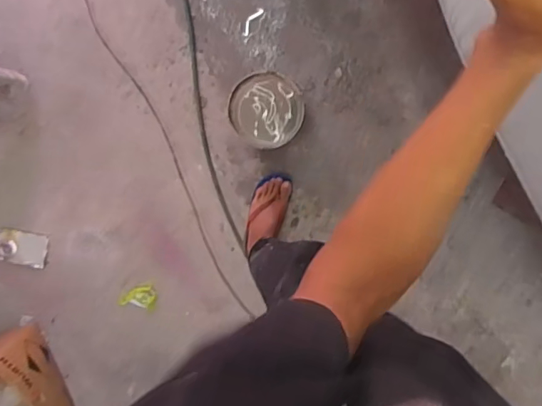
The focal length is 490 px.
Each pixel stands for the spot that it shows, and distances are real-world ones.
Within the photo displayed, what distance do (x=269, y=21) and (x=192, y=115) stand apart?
36.9 centimetres

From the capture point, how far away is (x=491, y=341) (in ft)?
4.959

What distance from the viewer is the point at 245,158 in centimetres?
148.7

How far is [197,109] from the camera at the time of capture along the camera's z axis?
1.494 metres

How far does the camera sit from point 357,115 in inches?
57.16

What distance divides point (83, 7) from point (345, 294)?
4.787ft

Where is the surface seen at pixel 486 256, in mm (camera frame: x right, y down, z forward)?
(650, 156, 1482)

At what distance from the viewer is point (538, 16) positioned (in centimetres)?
30.2

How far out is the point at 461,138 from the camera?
0.373 meters

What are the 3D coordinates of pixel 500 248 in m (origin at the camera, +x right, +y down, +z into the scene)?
(0.688, 0.132, 1.469)

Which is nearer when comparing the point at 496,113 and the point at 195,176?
the point at 496,113

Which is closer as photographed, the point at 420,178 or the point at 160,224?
the point at 420,178

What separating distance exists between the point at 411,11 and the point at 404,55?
0.424 feet

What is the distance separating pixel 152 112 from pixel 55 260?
1.876ft

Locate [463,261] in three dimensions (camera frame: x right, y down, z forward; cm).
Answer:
(58.8, 17.1, 149.9)

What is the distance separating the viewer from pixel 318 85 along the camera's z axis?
4.745 feet

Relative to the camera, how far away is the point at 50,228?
1.621 metres

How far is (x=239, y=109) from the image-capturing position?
134.8 centimetres

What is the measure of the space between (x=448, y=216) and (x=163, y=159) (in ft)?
4.185

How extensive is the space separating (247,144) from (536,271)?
93.7 cm
